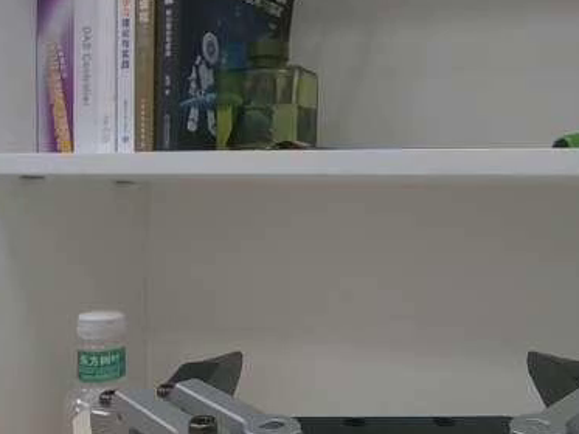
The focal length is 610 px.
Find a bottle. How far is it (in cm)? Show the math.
Location: (267, 99)
Opposite edges: (216, 93), (317, 93)
Size in pixels = 317 − 216 = 101 px
Physical size ≈ 9.8 cm
Depth = focal length × physical size ÷ size in pixels = 610 × 9.8 ÷ 101 = 59.2 cm
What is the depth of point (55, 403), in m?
0.615
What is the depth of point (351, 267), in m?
0.684
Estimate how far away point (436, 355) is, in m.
0.662
